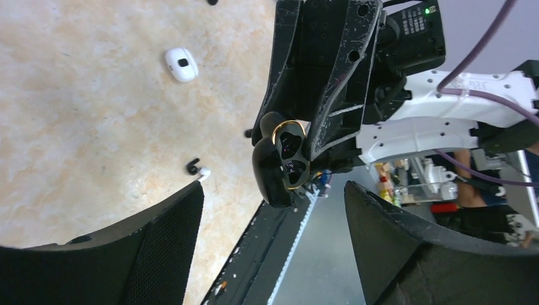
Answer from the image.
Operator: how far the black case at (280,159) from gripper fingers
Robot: 0.8 inches.
